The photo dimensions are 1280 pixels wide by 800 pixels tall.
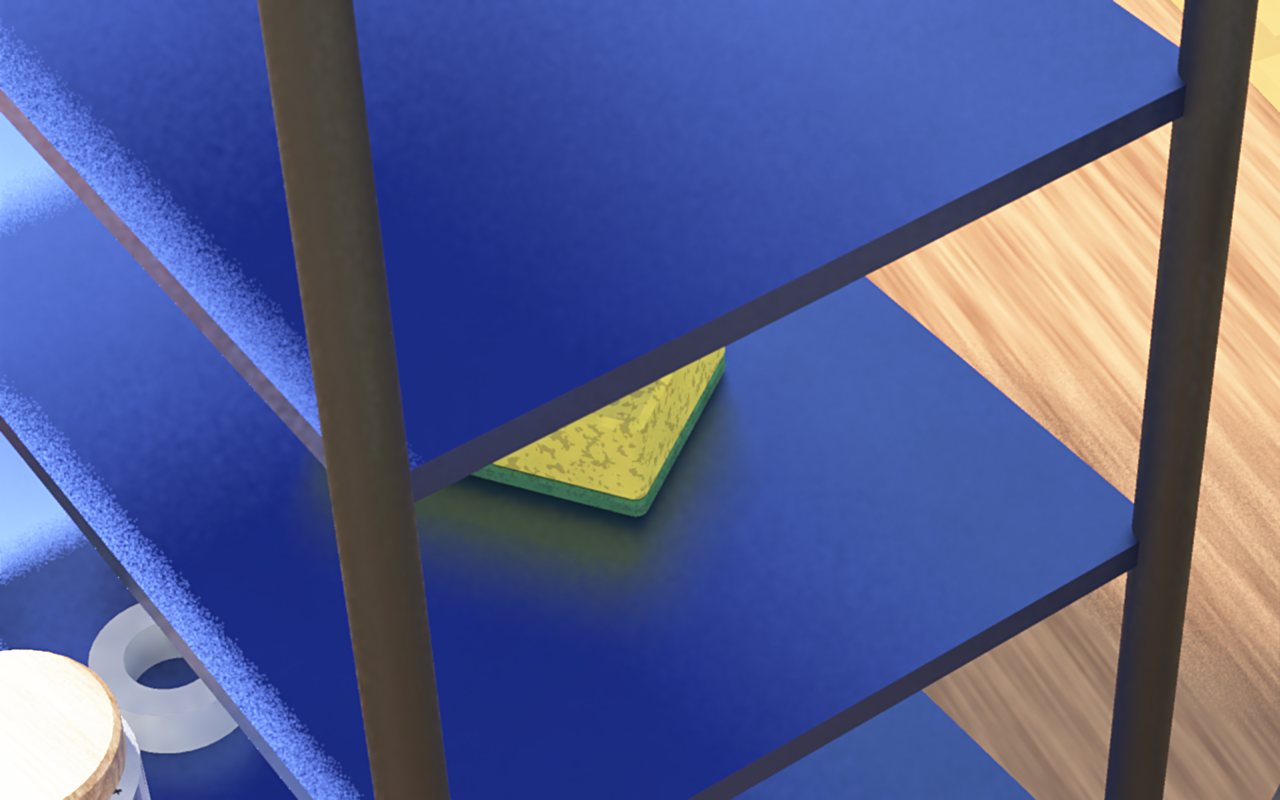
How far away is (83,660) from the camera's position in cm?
109.5

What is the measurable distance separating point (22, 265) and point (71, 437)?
0.277 feet

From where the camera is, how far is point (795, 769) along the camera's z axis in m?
1.047

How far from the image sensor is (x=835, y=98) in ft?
2.563

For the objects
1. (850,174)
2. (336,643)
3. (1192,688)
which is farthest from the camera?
(1192,688)

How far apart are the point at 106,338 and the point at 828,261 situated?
1.036ft

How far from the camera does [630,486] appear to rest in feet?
2.943

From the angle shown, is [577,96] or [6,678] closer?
[577,96]

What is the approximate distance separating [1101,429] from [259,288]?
51.3 centimetres

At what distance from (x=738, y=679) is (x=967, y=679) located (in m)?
0.244

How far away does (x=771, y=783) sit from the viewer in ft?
3.420

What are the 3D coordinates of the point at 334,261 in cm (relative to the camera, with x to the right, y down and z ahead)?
(-6.1, -2.8, 62.9)

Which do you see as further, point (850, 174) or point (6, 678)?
point (6, 678)

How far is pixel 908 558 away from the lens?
0.890 m

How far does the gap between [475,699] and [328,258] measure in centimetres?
25.5

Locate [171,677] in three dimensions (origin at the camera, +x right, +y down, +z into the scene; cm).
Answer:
(-16.3, 9.6, 108.7)

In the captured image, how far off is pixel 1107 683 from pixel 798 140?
37.4cm

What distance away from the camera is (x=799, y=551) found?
0.894 m

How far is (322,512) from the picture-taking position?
912mm

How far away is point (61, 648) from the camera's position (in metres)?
1.099

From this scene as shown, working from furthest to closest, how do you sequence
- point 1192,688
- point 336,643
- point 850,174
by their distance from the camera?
1. point 1192,688
2. point 336,643
3. point 850,174

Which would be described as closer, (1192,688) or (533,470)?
(533,470)

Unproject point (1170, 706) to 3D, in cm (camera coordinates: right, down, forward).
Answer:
(15.9, 9.2, 93.9)
